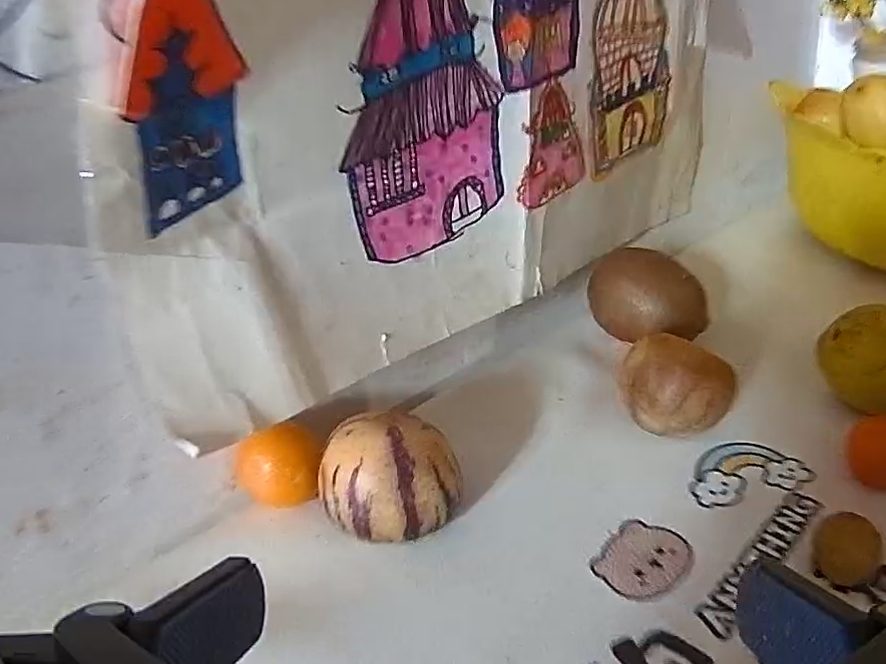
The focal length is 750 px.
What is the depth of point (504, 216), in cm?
32.7
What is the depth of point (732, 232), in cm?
50.6
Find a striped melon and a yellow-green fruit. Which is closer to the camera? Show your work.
Striped melon: pixel (390, 475), depth ≈ 25.2 cm
Yellow-green fruit: pixel (880, 357), depth ≈ 31.1 cm
Depths: 25.2 < 31.1
Closer: striped melon
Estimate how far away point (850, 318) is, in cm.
32.4
